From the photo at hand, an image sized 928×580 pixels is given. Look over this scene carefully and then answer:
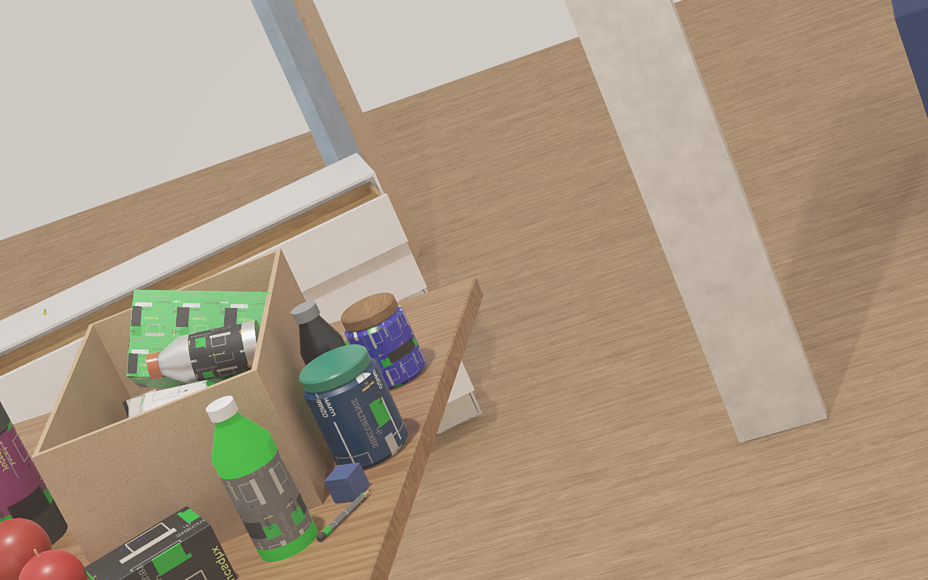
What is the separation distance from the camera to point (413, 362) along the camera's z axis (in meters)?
2.257

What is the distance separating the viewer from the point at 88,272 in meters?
6.356

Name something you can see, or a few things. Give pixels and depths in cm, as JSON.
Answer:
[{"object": "bottle", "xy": [206, 354], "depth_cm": 213.4}]

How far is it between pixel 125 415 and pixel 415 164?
3.669 metres

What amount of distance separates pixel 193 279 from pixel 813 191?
1.494 metres

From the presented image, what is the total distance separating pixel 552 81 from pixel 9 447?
417.9cm

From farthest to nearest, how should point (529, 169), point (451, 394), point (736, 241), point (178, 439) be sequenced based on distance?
point (529, 169)
point (451, 394)
point (736, 241)
point (178, 439)

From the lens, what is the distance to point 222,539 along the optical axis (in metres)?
2.060

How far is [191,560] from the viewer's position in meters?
1.941

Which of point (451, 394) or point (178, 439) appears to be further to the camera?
point (451, 394)

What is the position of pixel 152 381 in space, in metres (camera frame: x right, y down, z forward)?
(-0.360, 0.106, 2.216)

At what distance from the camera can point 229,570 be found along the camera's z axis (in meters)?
1.961

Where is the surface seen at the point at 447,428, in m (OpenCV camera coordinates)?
(-0.035, 0.294, 4.056)

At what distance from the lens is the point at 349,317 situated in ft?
7.377

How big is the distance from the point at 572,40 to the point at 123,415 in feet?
14.510

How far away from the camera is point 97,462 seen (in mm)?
2024

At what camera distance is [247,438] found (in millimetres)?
1931

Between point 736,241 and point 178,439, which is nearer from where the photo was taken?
point 178,439
